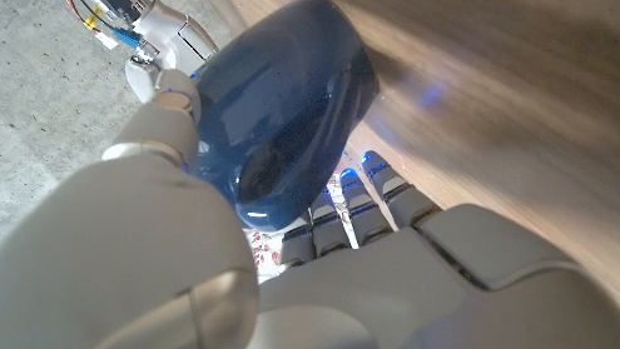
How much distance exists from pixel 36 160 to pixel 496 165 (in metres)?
1.150

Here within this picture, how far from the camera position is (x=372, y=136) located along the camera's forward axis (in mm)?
245

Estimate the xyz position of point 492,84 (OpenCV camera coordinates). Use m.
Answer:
(0.057, -0.025, 0.084)

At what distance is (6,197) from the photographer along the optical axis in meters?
0.883

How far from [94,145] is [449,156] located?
1.072 m

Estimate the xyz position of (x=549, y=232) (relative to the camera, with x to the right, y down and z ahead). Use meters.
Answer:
(0.097, 0.021, 0.107)

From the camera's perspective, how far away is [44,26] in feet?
2.332

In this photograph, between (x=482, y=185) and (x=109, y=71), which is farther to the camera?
(x=109, y=71)

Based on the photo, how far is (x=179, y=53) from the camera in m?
0.412

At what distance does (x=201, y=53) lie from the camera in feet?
1.379

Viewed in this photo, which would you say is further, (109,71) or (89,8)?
(109,71)

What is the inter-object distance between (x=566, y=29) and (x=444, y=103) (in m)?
0.057

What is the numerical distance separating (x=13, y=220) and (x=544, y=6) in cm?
131.8

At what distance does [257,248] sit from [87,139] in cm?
61.1

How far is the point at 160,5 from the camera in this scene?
380 mm

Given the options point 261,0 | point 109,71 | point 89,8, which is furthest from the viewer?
point 109,71

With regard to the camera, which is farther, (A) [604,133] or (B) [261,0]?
(B) [261,0]

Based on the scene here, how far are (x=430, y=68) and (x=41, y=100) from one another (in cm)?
102.2

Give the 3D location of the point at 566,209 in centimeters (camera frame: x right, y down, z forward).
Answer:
(8.7, 1.1, 8.9)

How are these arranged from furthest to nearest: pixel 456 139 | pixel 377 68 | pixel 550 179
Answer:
pixel 377 68, pixel 456 139, pixel 550 179

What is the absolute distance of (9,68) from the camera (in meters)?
0.723

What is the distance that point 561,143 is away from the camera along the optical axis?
0.075 meters

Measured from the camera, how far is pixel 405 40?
0.110 m
